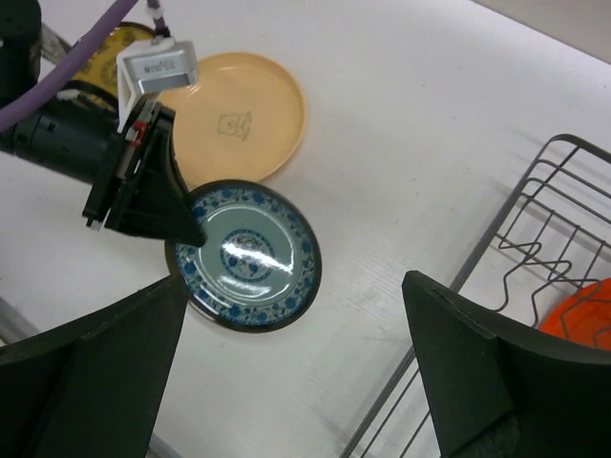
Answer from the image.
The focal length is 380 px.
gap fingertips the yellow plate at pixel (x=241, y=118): 394 millimetres
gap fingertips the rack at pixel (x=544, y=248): 395 millimetres
